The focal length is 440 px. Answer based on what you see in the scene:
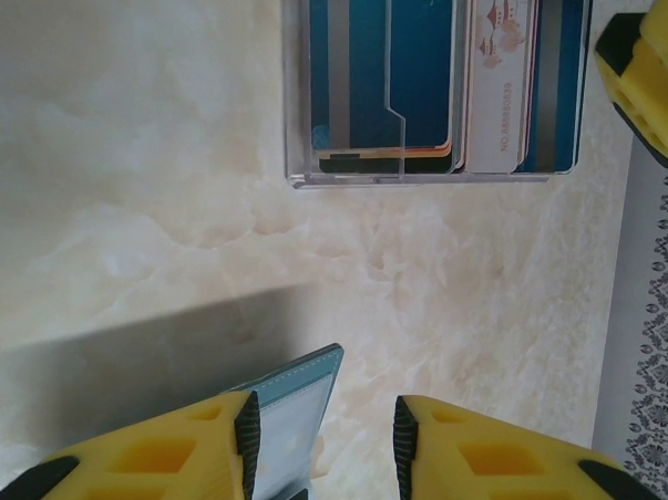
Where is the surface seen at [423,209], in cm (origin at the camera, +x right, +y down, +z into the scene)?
(5.3, -2.4, 25.8)

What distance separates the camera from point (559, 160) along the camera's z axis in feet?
0.61

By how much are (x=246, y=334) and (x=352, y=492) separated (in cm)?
12.8

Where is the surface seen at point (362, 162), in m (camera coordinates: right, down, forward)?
(0.011, -0.035, 0.172)

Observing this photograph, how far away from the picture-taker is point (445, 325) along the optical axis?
0.959 feet

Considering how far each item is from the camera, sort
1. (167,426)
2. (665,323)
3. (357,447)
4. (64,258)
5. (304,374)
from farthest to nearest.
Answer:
(665,323)
(357,447)
(304,374)
(64,258)
(167,426)

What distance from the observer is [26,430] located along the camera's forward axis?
0.406 ft

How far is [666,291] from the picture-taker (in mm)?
603

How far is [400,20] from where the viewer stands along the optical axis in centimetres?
15.8

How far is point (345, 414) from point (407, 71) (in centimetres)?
16.7

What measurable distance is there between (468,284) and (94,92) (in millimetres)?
255

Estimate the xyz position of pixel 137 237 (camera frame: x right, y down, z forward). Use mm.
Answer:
(-64, -4, 141)

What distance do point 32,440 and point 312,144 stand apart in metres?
0.14

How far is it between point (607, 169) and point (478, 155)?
445 mm

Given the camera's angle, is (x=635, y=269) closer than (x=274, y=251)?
No

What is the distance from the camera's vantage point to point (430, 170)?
0.17 m

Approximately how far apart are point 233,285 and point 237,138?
0.185ft

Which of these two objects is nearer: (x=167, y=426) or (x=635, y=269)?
(x=167, y=426)

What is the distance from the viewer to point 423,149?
0.535ft

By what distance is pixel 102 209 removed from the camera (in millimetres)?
133

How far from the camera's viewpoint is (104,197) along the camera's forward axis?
5.22 inches

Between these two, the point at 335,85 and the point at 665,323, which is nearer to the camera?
the point at 335,85

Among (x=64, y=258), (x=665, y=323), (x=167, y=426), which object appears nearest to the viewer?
(x=167, y=426)
